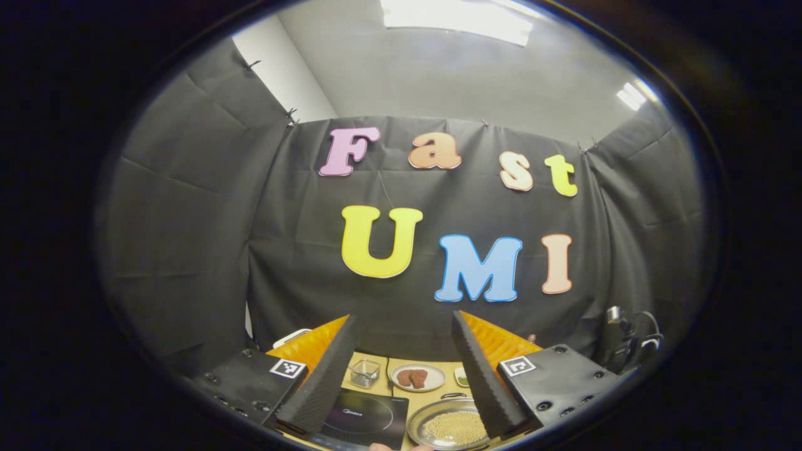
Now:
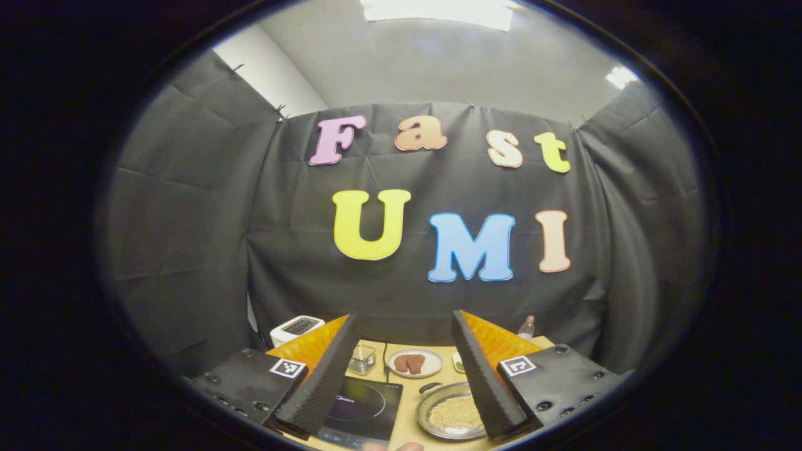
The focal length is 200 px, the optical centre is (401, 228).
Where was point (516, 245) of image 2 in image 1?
[522, 268]
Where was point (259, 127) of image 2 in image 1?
[269, 130]
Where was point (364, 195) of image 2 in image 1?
[375, 212]
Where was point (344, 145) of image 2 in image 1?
[357, 157]
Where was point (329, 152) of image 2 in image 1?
[341, 163]
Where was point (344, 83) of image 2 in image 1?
[356, 91]
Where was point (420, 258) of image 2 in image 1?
[428, 278]
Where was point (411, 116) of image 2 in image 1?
[426, 132]
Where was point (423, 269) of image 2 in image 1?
[431, 288]
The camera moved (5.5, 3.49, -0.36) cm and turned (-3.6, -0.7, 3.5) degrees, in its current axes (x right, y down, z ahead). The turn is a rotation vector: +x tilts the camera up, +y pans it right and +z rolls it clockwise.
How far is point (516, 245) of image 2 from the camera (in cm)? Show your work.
Match in image 1: (522, 268)
Lens distortion: too large to triangulate
Estimated depth ≈ 76.0 cm
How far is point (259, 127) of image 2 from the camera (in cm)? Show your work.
Match in image 1: (269, 130)
Lens distortion: too large to triangulate
Estimated depth ≈ 90.0 cm
